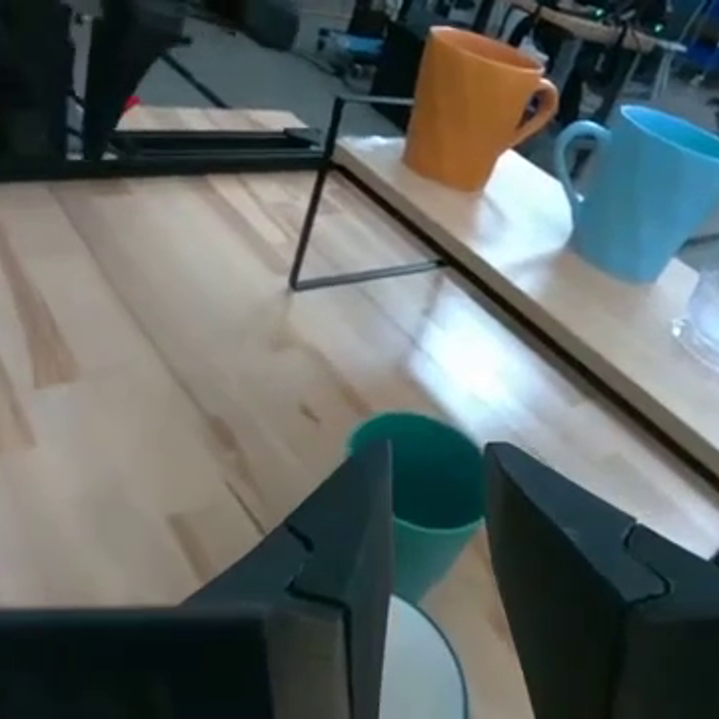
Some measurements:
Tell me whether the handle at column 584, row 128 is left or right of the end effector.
right

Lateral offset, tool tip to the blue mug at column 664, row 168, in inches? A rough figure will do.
right 6

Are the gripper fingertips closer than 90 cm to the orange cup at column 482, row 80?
Yes.

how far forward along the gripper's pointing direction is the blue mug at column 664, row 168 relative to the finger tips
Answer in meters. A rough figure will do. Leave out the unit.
0.33

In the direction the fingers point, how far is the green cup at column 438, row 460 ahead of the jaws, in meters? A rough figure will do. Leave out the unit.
0.22

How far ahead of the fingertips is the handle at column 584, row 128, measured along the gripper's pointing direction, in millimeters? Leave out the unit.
368

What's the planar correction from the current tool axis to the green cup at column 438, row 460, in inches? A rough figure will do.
right 1, down 5

